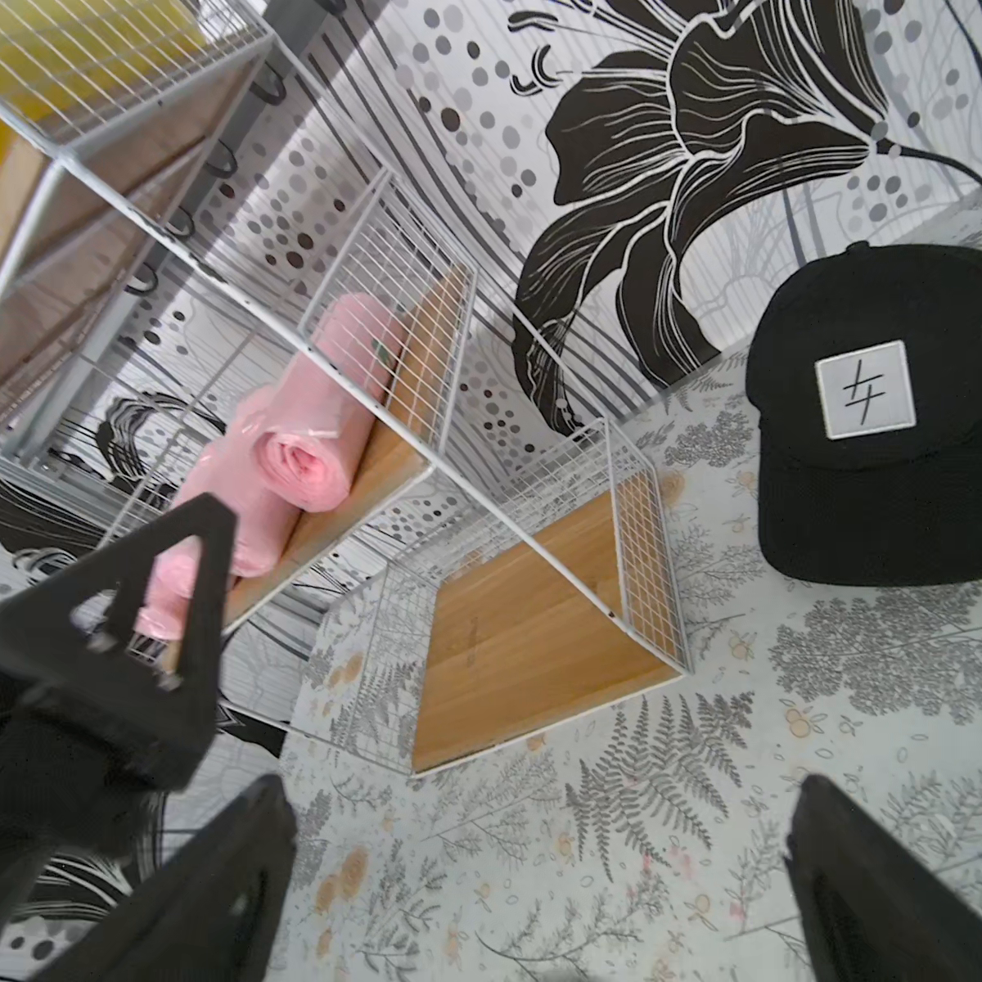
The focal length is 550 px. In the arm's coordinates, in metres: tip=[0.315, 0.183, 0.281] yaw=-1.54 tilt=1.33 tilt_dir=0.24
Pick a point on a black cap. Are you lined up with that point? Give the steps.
Black cap: at (902, 475)
Where the gripper would land, going straight down: (944, 980)
Offset right in the picture ≈ 0.086 m, after correcting for the viewing angle (in raw pixels, the point is left of the landing spot)
Offset up in the picture ≈ 0.217 m
Picture right, in the arm's axes = (cos(yaw), sin(yaw)) = (cos(-1.54), sin(-1.54)) = (0.031, -1.000)
Picture up, in the arm's axes = (-sin(yaw), cos(yaw)) = (1.000, 0.031)
Move = offset right × picture right + offset up × picture up = 0.086 × (0.031, -1.000) + 0.217 × (1.000, 0.031) = (0.220, -0.079) m
New position = tip + move = (0.315, 0.183) + (0.220, -0.079) = (0.535, 0.104) m
Distance to move = √(0.220² + (-0.079)²) = 0.234 m
Lined up (within 0.02 m)? 0.234 ≥ 0.02, so no
